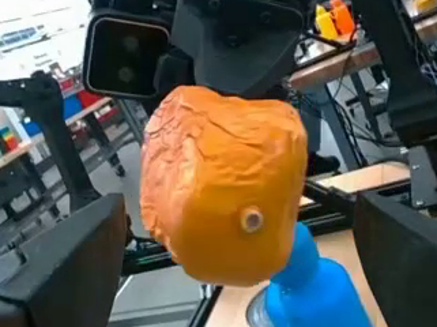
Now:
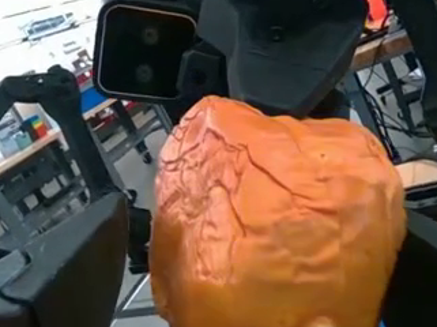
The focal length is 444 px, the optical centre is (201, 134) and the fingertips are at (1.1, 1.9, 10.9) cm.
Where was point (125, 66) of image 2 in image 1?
[110, 68]
